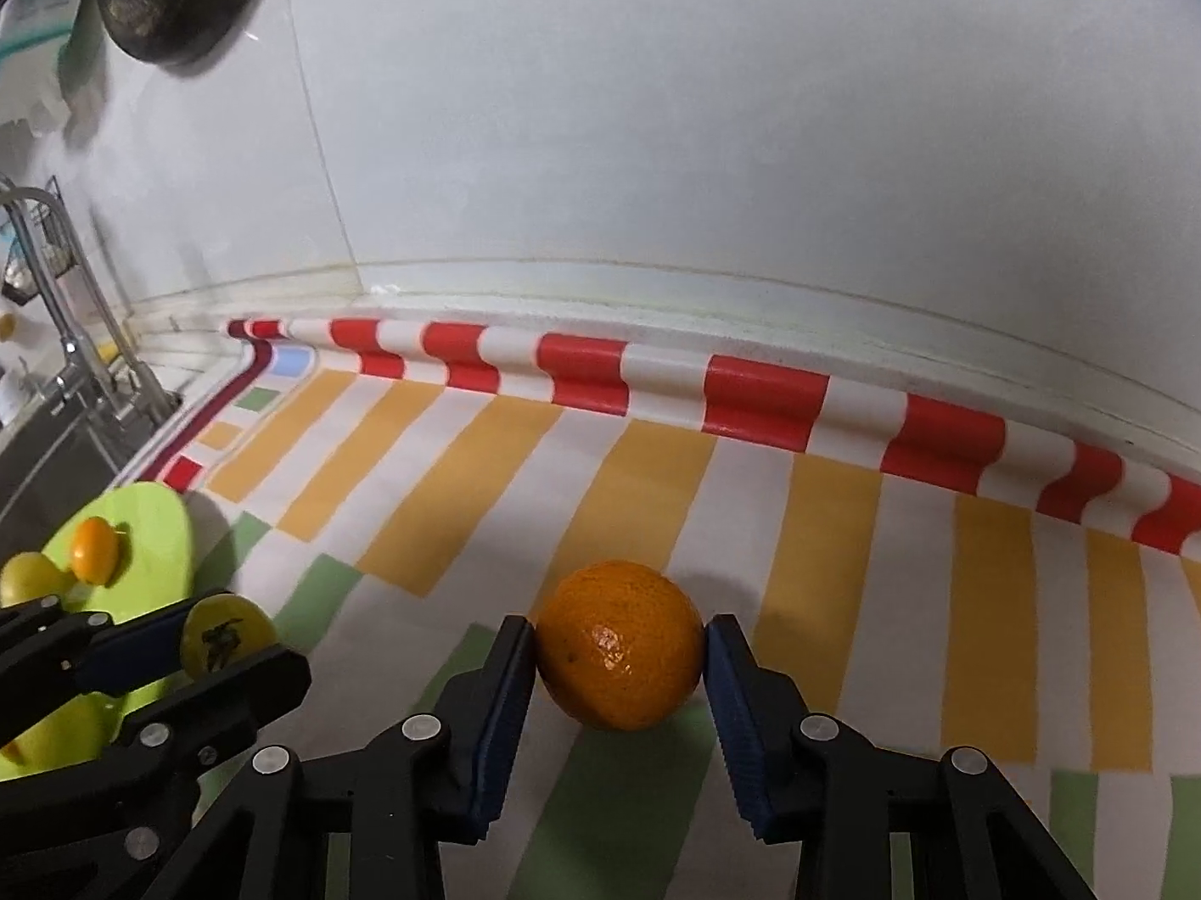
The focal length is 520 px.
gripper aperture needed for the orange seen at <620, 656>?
My estimate is 1.5 in.
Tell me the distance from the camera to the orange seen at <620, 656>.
Depth: 4.1 in.
